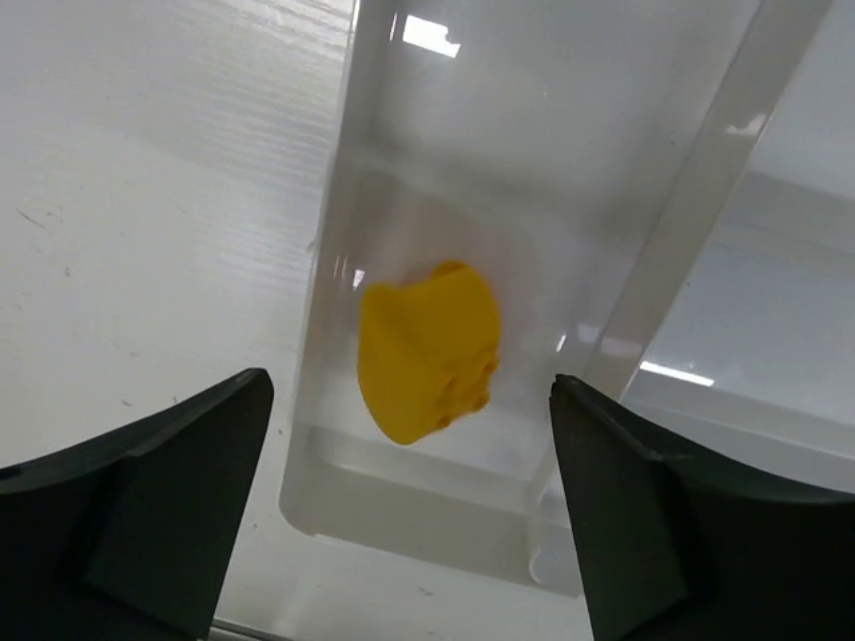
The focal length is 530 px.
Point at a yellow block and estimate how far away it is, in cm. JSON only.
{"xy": [429, 333], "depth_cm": 17.2}
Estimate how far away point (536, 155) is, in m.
0.18
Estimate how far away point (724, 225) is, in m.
0.18
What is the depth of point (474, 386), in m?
0.18
